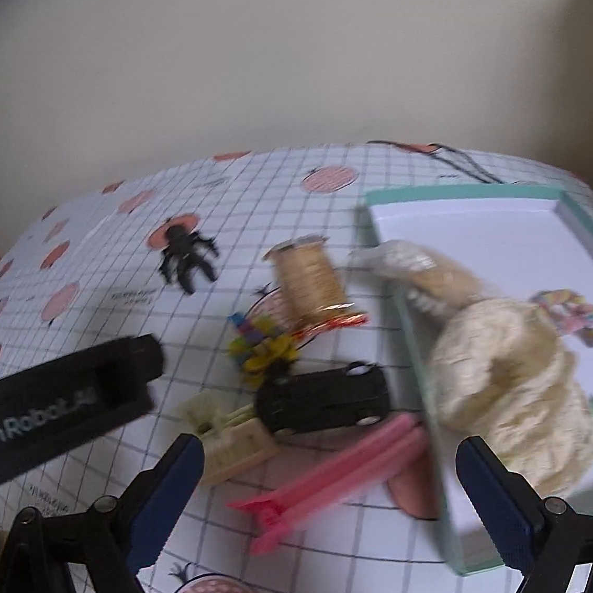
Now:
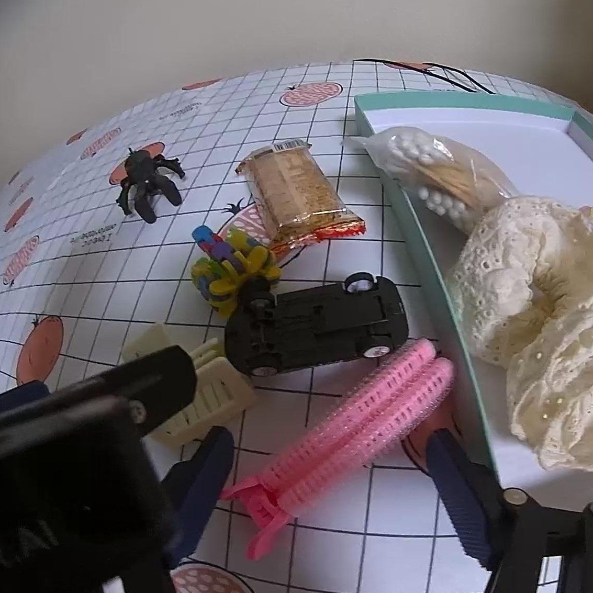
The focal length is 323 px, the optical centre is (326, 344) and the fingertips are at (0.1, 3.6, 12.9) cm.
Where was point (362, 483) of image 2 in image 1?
[353, 517]
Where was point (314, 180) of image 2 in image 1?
[329, 276]
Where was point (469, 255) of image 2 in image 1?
[441, 348]
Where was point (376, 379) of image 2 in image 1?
[366, 439]
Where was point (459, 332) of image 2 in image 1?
[430, 407]
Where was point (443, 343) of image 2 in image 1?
[422, 413]
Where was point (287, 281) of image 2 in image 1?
[303, 361]
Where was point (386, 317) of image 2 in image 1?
[376, 395]
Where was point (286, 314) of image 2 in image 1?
[301, 391]
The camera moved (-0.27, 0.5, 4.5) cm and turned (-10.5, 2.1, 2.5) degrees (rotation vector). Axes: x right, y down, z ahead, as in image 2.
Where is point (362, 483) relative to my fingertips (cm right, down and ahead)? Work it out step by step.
Match in image 1: (353, 517)
Lens distortion: too large to triangulate
Depth ≈ 12.3 cm
Right of the camera ≈ 1.5 cm
Down from the camera ≈ 5.7 cm
From the fingertips = (right, down, depth) − fingertips = (1.5, 5.7, 12.3) − (0.1, 3.6, 12.9) = (1.4, 2.1, -0.6) cm
Between the fingers? no
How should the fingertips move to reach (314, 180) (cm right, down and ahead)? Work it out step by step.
Match in image 1: (329, 276)
Lens distortion: too large to triangulate
Depth ≈ 16.2 cm
Right of the camera ≈ -0.7 cm
Down from the camera ≈ -9.1 cm
From the fingertips = (right, down, depth) − fingertips = (-0.7, -9.1, 16.2) − (0.1, 3.6, 12.9) = (-0.8, -12.7, 3.3) cm
Between the fingers? no
